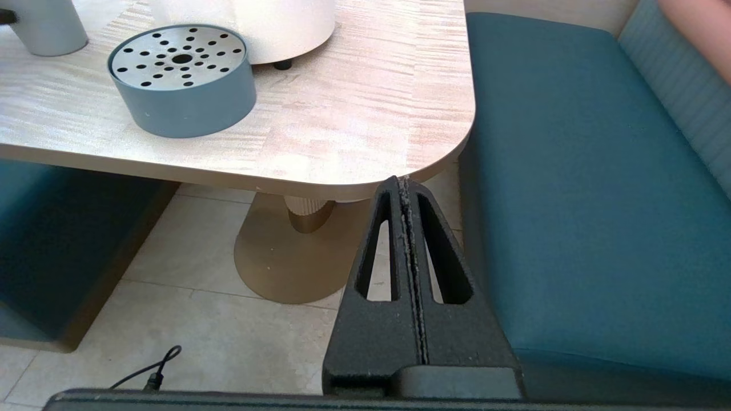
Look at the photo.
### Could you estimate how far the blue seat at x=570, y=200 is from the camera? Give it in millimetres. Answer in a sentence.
The photo places the blue seat at x=570, y=200 at a depth of 675 mm.

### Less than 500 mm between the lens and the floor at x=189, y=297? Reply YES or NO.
NO

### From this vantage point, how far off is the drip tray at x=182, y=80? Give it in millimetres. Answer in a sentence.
The drip tray at x=182, y=80 is at a depth of 312 mm.

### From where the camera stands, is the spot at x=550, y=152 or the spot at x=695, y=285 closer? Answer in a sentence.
When the spot at x=550, y=152 and the spot at x=695, y=285 are compared by distance to the camera, the closer is the spot at x=695, y=285.

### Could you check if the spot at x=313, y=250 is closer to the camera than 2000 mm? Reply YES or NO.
YES

